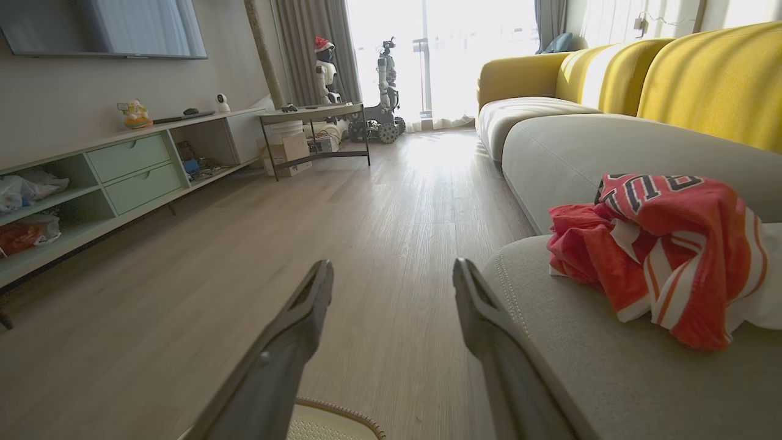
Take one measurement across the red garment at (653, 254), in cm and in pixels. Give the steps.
Physical size ≈ 14.1 cm
Endpoints: (629, 320), (682, 176)
Apparent size = √((682 - 629)² + (320 - 176)²) = 153 px
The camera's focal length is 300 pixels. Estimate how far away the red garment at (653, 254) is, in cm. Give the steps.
Depth = focal length × physical size / apparent size = 300 × 14.1 / 153 = 27.6 cm
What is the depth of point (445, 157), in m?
2.45
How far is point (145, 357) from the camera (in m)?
0.82
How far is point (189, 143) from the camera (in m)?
2.19
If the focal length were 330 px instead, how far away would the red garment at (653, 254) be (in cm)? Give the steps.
Depth = focal length × physical size / apparent size = 330 × 14.1 / 153 = 30.4 cm
